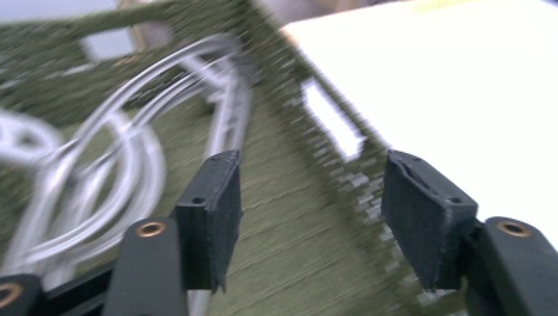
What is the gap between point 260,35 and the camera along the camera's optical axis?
0.312m

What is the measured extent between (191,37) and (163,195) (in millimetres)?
175

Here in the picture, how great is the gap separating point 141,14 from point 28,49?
0.342 ft

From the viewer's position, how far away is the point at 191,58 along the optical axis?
336 millimetres

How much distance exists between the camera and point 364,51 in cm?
45.4

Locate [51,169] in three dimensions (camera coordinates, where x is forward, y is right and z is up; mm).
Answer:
(215, -161, -8)

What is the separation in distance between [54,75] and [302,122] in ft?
0.821

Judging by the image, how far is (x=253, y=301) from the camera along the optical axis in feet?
0.730

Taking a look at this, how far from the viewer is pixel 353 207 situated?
0.234m

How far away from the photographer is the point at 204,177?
8.7 centimetres

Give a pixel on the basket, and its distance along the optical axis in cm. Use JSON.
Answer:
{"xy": [286, 267], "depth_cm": 23.9}

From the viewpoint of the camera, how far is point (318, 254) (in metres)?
0.246

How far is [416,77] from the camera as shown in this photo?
413mm

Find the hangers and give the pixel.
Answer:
[115,170]

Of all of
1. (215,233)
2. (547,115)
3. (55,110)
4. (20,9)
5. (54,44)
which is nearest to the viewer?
(215,233)

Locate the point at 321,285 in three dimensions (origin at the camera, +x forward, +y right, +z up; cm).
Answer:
(23.1, 3.2, -9.7)

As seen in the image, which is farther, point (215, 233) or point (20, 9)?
point (20, 9)

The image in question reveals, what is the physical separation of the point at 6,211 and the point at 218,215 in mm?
261

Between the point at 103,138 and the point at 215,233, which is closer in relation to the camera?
the point at 215,233
